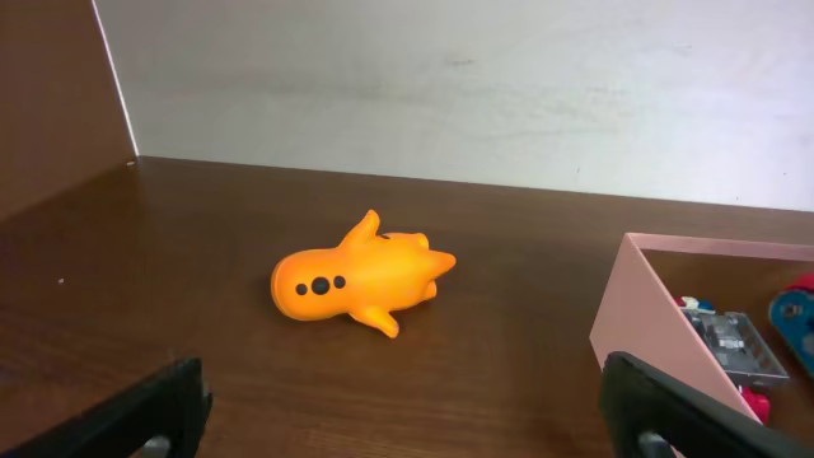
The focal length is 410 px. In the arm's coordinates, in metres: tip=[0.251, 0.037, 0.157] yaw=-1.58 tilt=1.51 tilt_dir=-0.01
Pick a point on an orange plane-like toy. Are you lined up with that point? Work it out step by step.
Orange plane-like toy: at (360, 276)
Where the gripper would land, going straight down: below the picture
Gap right in the picture ≈ -0.034 m
Gap up in the picture ≈ 0.196 m
Picture right, in the arm's axes = (cos(yaw), sin(yaw)) = (cos(-1.58), sin(-1.58)) = (-0.009, -1.000)
Picture up, in the arm's axes = (-sin(yaw), cos(yaw)) = (1.000, -0.009)
Move = gap right * picture right + gap up * picture up = -0.034 * (-0.009, -1.000) + 0.196 * (1.000, -0.009) = (0.196, 0.032) m
Goal = tip + move = (0.251, 0.037) + (0.196, 0.032) = (0.447, 0.069) m
Distance to move = sqrt(0.196^2 + 0.032^2) = 0.199 m
Lined up (within 0.02 m)? 0.199 >= 0.02, so no
